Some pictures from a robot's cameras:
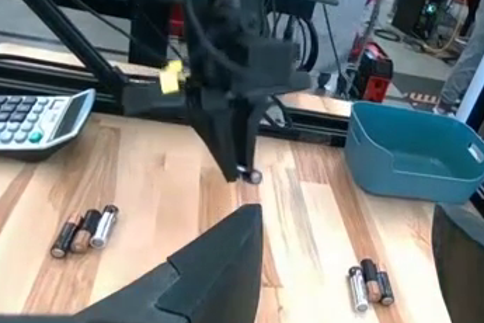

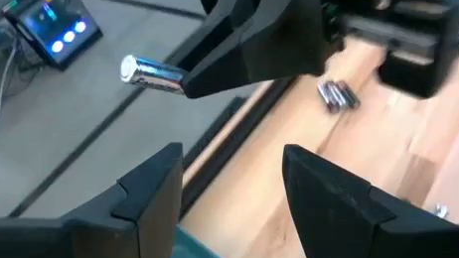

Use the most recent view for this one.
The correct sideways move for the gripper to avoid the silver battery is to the right.
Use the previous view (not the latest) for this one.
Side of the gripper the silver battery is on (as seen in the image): left
